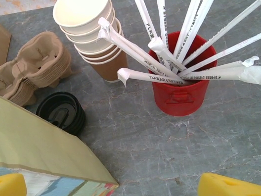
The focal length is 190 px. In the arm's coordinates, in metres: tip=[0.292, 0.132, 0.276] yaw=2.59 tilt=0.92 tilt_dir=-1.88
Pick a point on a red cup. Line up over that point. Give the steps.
Red cup: at (180, 91)
Where the gripper would land: (159, 192)
Offset right in the image ≈ 0.050 m
Offset up in the image ≈ 0.126 m
Image right, in the arm's axes = (cos(yaw), sin(yaw)) = (cos(2.59), sin(2.59)) = (-0.852, 0.524)
Image up, in the arm's axes = (-sin(yaw), cos(yaw)) = (-0.524, -0.852)
Move = offset right × image right + offset up × image up = 0.050 × (-0.852, 0.524) + 0.126 × (-0.524, -0.852) = (-0.109, -0.081) m
Target = tip + move = (0.292, 0.132) + (-0.109, -0.081) = (0.183, 0.051) m
Distance to move = √((-0.109)² + (-0.081)²) = 0.136 m
Already lined up (within 0.02 m)? 0.136 ≥ 0.02, so no
